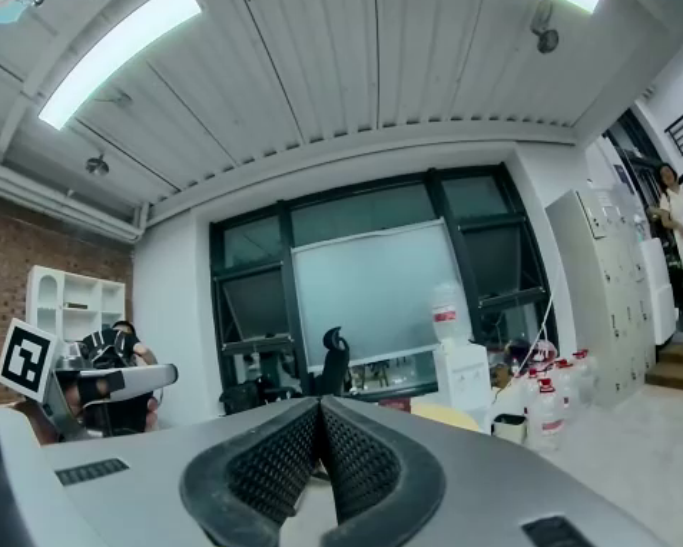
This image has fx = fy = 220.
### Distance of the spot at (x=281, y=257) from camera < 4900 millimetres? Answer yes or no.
yes

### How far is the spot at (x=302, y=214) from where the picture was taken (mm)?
approx. 2377 millimetres

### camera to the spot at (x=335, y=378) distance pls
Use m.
approx. 1.331 metres

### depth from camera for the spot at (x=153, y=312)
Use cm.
approx. 190.5 centimetres

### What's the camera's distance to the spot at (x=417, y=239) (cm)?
approx. 210.1 centimetres

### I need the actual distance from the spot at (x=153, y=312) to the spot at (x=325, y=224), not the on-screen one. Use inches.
approx. 85.5 inches

